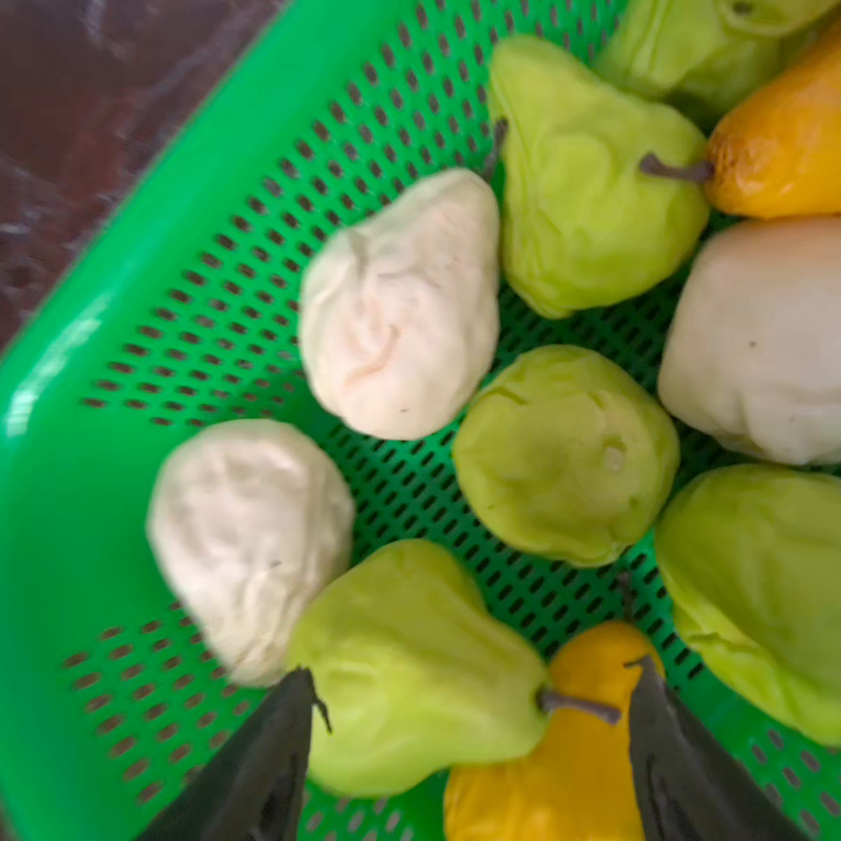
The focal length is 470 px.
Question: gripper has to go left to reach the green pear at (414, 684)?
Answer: Yes

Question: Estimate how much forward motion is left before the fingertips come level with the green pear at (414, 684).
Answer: 2.2 centimetres

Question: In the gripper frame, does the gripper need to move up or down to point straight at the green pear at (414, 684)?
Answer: Down

